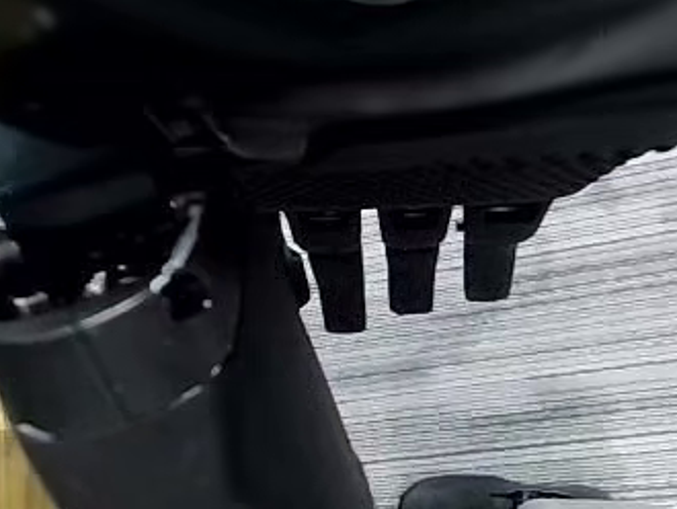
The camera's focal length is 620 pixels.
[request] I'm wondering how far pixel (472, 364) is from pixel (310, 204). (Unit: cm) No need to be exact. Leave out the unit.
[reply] 54
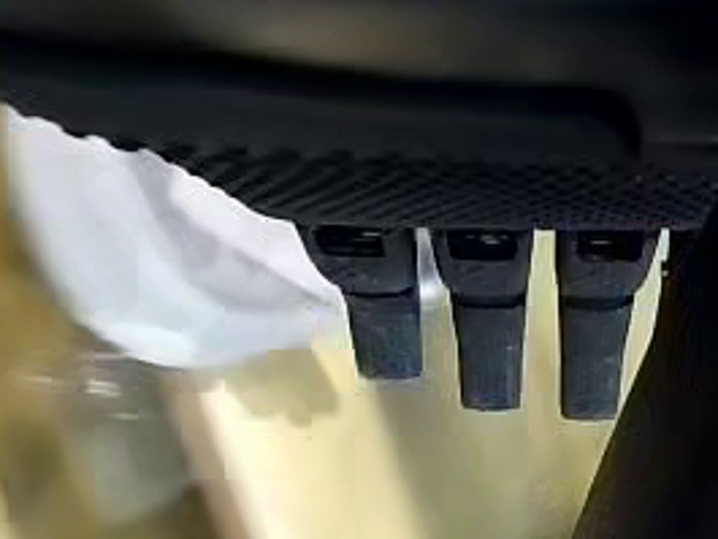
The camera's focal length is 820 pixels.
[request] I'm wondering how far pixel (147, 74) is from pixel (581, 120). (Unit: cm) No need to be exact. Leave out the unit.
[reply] 3
